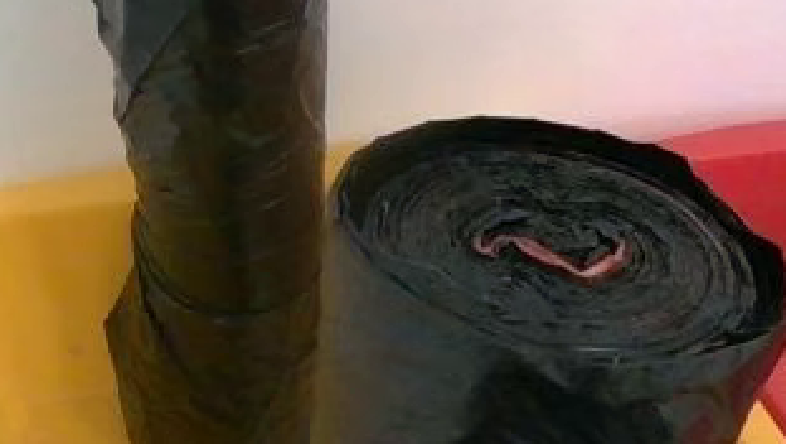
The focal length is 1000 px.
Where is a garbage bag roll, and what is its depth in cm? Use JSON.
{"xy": [545, 382], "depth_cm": 9.4}
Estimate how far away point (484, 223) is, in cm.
11.2
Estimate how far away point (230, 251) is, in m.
0.226
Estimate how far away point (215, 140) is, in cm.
21.0
